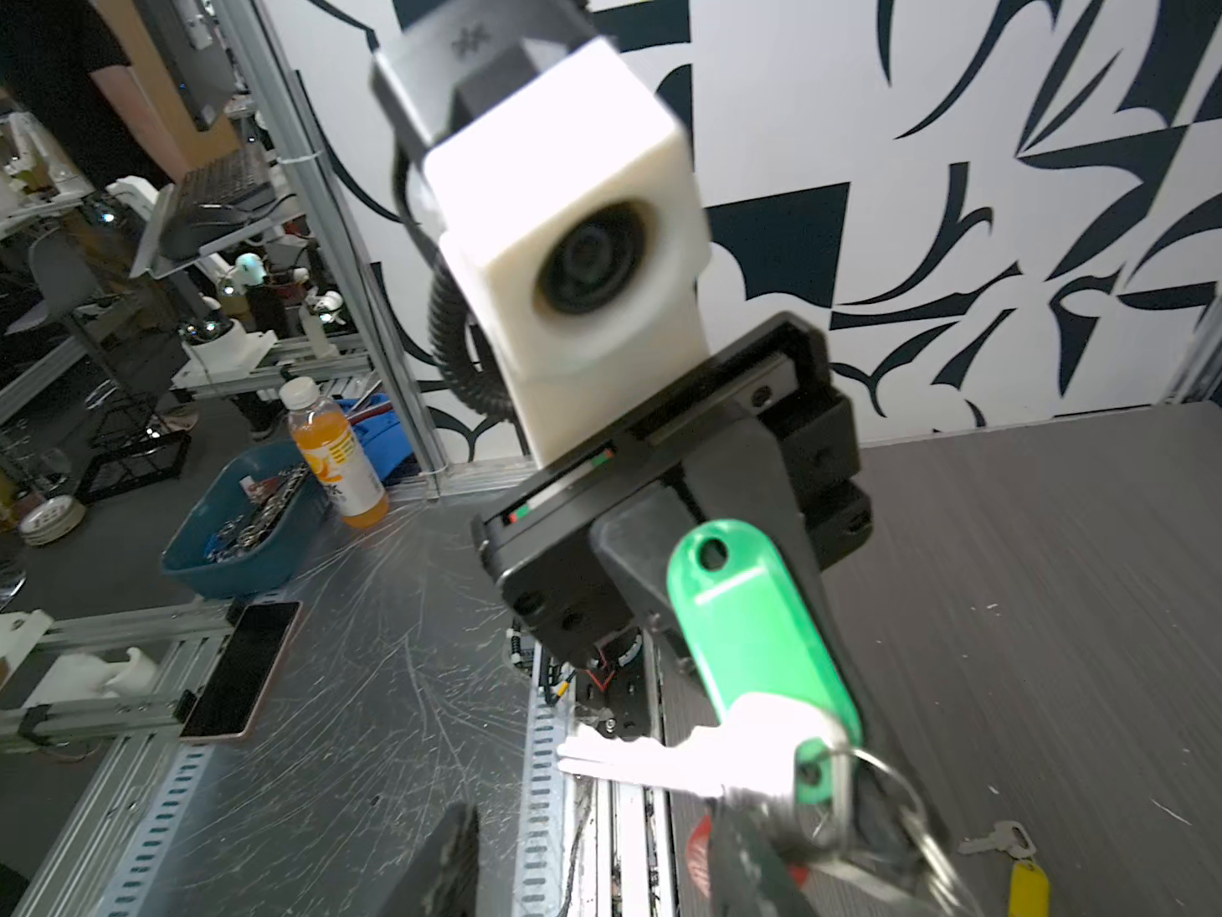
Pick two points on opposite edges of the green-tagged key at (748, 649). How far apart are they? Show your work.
True size: about 2.2 cm
Endpoints: (700, 673), (812, 619)
Apparent size = sqrt((812 - 700)^2 + (673 - 619)^2) = 124 px
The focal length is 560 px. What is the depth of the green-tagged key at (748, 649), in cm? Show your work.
Depth = focal length * true size / apparent size = 560 * 2.2 / 124 = 9.9 cm
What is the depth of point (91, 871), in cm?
51.2
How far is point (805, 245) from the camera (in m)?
0.65
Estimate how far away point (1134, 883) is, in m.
0.40
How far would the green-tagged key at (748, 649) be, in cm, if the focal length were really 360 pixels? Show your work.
Depth = focal length * true size / apparent size = 360 * 2.2 / 124 = 6.4 cm
